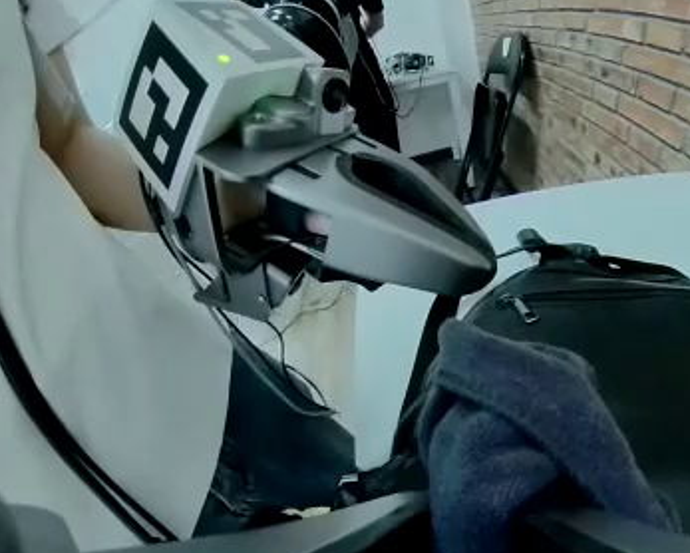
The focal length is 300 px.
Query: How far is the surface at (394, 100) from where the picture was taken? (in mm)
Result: 1484
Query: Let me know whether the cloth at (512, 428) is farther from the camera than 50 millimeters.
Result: yes
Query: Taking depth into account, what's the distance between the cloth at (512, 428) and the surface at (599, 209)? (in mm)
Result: 401
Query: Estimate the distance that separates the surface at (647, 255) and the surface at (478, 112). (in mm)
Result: 1380
